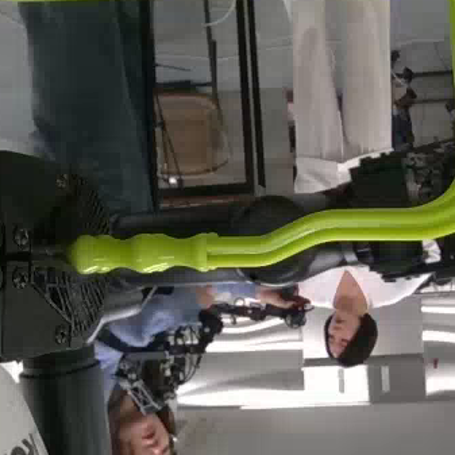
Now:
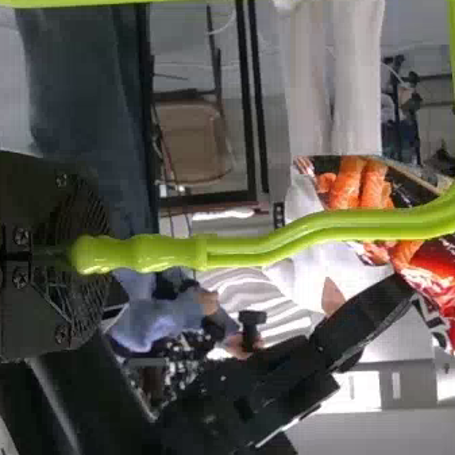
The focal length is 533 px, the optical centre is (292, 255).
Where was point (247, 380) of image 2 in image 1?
moved
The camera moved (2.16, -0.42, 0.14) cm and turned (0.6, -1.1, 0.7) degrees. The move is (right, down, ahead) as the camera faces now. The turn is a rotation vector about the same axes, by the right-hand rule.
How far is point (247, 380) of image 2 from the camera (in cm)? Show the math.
Same point in image 1: it moved, so can't triangulate
Depth ~ 30.6 cm
